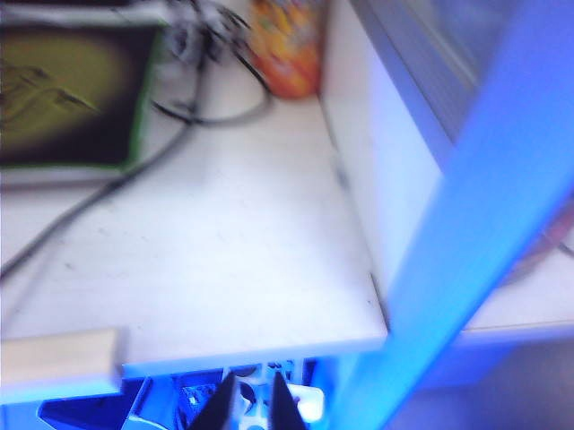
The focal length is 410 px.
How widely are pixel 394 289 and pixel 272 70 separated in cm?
30.4

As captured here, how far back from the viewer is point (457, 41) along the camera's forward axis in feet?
0.689

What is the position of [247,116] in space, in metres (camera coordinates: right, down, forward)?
(-0.050, -0.110, 0.457)

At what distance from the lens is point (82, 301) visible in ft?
0.952

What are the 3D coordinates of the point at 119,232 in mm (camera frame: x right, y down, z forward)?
(-140, 15, 333)

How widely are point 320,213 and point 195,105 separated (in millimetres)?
207

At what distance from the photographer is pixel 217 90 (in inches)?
19.21

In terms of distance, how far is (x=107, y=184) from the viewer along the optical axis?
0.366m

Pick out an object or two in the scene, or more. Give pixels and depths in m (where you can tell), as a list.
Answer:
- orange bottle (287, 49): 0.444 m
- black cable (134, 170)

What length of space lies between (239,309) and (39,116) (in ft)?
0.736

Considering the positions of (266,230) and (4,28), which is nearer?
(266,230)

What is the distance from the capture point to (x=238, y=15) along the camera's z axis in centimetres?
60.1

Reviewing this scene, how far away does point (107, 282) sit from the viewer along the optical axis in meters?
0.301

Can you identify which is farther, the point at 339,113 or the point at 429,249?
the point at 339,113

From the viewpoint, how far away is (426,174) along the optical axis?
8.87 inches

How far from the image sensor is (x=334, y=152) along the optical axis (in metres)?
0.421

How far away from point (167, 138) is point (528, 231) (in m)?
0.352

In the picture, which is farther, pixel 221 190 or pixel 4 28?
pixel 4 28
